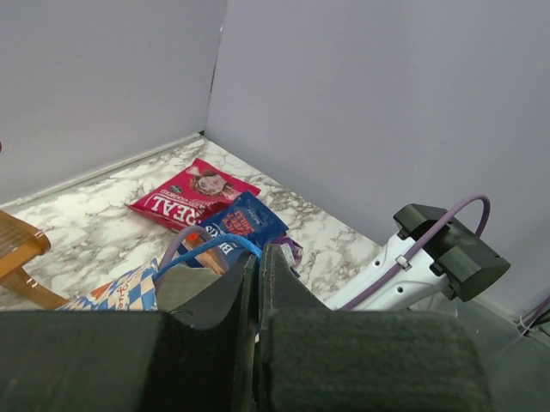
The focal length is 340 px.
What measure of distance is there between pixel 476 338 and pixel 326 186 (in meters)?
0.510

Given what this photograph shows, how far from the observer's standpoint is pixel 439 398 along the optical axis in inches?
1.11

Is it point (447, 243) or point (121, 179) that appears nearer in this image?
point (447, 243)

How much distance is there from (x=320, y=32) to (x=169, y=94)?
0.411 metres

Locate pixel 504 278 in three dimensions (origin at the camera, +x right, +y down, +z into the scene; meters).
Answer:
(0.545, 0.164, 0.804)

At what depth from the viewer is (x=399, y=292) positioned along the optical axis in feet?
1.066

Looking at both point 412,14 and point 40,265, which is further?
point 412,14

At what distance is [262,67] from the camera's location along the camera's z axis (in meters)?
0.898

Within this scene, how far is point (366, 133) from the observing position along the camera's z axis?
2.720 feet

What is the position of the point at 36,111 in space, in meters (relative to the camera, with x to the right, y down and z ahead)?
(-0.441, -0.182, 0.608)

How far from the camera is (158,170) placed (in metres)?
0.863

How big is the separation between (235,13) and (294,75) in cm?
22.7

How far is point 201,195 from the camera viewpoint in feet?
2.515

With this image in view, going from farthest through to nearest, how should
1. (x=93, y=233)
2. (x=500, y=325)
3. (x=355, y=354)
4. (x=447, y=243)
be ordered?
(x=500, y=325), (x=93, y=233), (x=447, y=243), (x=355, y=354)

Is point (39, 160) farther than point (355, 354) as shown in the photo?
Yes

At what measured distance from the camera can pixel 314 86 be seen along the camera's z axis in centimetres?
84.6

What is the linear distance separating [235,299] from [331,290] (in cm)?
67.1

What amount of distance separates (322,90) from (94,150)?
561mm

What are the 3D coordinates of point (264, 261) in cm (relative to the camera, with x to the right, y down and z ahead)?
(-0.5, 1.8, 11.8)

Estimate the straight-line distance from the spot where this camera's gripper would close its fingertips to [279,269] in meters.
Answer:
0.041

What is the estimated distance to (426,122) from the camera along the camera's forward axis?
74.9 cm

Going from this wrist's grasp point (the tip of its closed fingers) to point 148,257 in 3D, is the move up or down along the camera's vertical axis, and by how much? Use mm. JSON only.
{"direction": "down", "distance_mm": 72}

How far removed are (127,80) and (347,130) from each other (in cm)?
52.9

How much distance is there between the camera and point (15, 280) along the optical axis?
50.0cm

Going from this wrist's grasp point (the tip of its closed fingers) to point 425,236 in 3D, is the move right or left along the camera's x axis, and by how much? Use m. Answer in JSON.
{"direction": "right", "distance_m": 0.151}

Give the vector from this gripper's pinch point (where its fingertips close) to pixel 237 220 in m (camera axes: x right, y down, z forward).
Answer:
(-0.075, 0.001, 0.535)

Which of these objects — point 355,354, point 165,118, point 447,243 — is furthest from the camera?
point 165,118
